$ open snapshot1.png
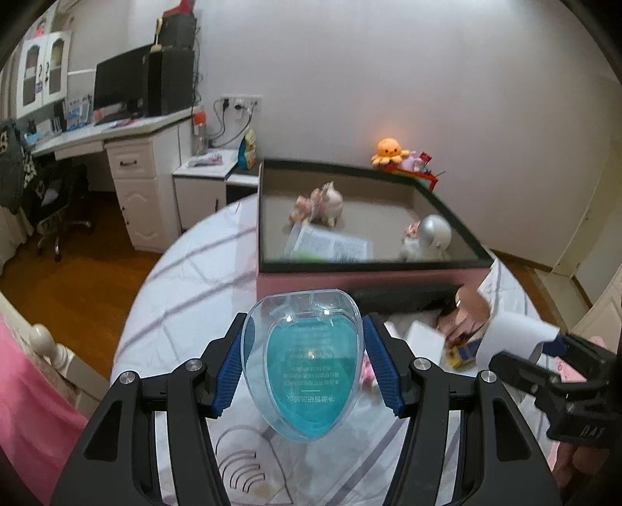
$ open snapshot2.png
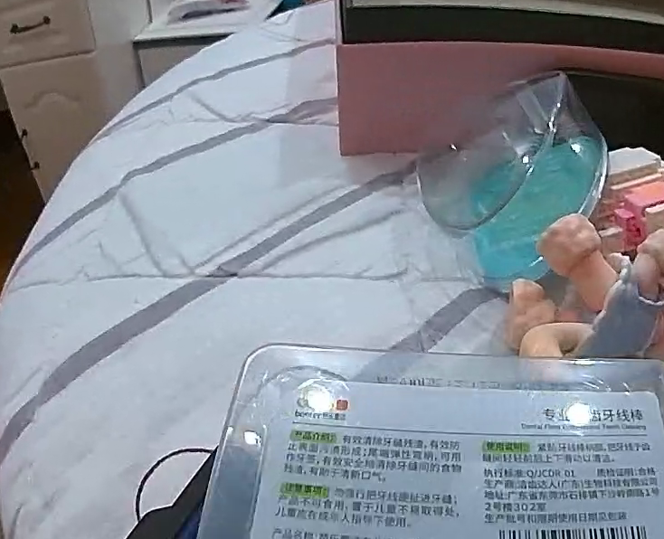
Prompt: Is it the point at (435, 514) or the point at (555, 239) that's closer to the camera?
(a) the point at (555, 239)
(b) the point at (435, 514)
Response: (b) the point at (435, 514)

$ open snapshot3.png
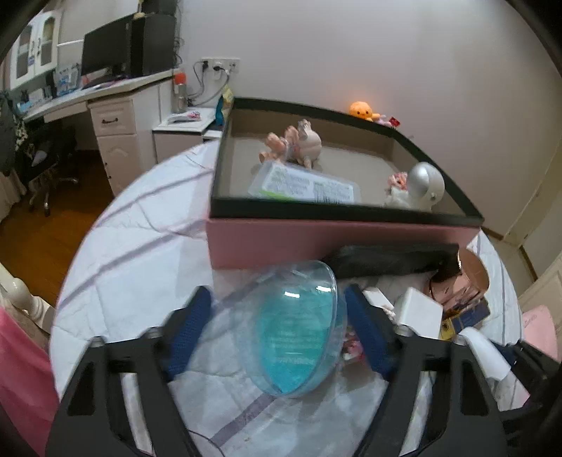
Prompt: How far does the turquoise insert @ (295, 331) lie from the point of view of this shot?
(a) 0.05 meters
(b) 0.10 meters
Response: (b) 0.10 meters

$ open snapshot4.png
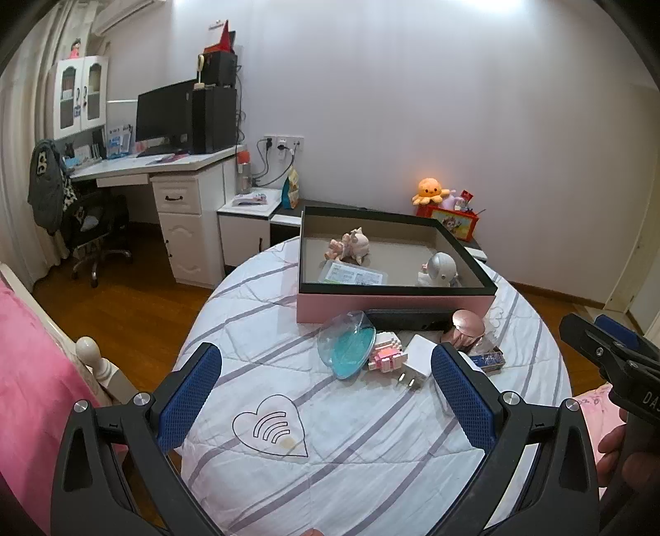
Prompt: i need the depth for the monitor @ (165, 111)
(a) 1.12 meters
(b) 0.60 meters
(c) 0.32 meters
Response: (a) 1.12 meters

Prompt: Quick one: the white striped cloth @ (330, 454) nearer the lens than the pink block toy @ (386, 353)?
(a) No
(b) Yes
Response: (b) Yes

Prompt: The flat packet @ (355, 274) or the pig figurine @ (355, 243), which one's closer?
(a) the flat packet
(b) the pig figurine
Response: (a) the flat packet

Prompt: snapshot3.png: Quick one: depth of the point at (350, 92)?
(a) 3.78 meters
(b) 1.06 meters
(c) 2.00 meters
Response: (b) 1.06 meters

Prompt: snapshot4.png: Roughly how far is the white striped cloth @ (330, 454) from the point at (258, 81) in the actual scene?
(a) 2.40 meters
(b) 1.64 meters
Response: (b) 1.64 meters

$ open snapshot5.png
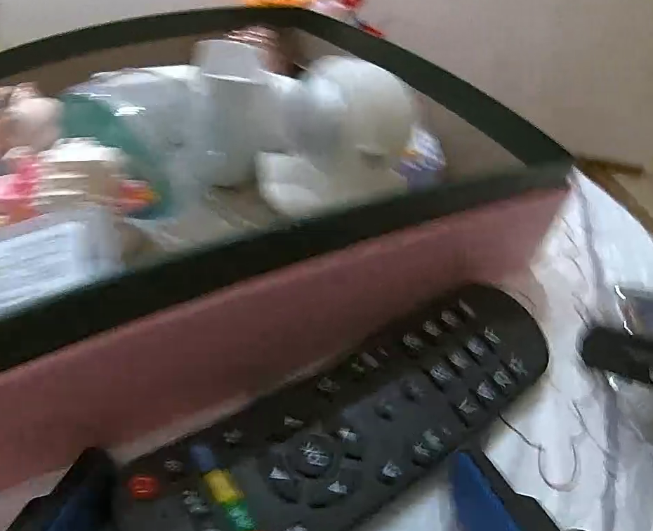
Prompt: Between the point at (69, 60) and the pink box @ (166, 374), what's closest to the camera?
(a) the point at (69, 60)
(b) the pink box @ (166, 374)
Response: (b) the pink box @ (166, 374)

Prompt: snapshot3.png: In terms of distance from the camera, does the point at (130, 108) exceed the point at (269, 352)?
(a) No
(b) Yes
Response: (b) Yes

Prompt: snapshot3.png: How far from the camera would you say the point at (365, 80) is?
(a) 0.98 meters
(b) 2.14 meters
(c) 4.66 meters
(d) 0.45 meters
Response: (a) 0.98 meters

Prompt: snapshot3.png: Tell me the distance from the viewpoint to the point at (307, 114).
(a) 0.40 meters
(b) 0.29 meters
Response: (b) 0.29 meters

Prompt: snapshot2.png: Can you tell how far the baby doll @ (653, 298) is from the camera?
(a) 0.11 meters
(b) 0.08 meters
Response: (a) 0.11 meters

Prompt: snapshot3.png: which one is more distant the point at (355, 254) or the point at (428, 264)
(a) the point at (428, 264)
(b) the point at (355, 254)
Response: (a) the point at (428, 264)

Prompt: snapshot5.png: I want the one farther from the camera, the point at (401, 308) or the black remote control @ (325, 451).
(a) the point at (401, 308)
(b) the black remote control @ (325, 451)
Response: (a) the point at (401, 308)

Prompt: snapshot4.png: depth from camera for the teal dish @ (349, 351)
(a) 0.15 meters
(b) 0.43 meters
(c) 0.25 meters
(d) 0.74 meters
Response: (c) 0.25 meters

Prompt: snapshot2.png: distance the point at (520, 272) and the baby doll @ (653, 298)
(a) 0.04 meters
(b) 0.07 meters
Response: (a) 0.04 meters

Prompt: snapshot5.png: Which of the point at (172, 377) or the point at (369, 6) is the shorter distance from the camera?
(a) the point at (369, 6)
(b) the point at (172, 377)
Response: (b) the point at (172, 377)

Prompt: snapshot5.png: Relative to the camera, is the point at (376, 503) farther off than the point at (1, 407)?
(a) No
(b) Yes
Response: (b) Yes

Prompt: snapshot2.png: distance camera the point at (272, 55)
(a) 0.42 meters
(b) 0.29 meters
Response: (b) 0.29 meters

